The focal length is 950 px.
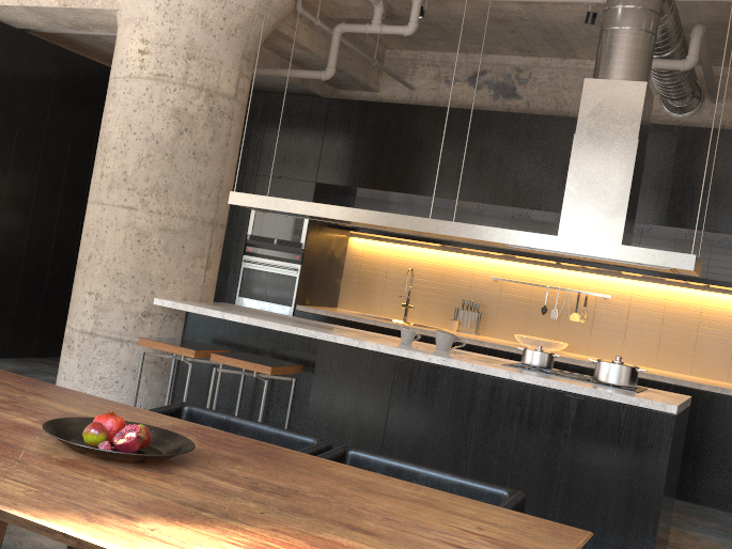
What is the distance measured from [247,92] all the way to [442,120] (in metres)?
2.27

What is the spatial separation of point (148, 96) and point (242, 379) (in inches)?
85.0

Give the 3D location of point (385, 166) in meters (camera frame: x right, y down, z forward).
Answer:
(0.18, -1.03, 9.02)

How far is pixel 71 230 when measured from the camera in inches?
368

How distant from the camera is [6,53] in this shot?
8188 millimetres

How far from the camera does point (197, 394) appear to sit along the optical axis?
6852 mm

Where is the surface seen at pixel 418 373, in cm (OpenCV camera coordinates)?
(32, 60, 587)

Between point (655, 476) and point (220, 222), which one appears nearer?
point (655, 476)

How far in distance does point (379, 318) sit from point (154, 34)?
13.5 ft

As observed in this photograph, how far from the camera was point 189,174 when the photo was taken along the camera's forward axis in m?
6.82

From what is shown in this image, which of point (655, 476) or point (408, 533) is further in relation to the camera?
point (655, 476)

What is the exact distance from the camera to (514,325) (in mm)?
9485

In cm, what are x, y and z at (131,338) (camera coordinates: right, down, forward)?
(-169, 46, 675)

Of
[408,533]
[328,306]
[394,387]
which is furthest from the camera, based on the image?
[328,306]

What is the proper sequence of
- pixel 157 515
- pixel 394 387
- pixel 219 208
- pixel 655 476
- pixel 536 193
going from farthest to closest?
1. pixel 536 193
2. pixel 219 208
3. pixel 394 387
4. pixel 655 476
5. pixel 157 515

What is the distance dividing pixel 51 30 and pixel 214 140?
2.67m

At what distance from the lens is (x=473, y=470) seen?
5702 mm

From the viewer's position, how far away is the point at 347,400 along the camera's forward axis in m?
6.04

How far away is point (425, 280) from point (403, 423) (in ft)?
13.4

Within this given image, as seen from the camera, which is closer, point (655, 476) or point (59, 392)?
point (59, 392)

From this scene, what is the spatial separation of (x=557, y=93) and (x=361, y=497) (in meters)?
7.45

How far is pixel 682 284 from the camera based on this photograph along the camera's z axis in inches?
351

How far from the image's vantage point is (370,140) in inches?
358
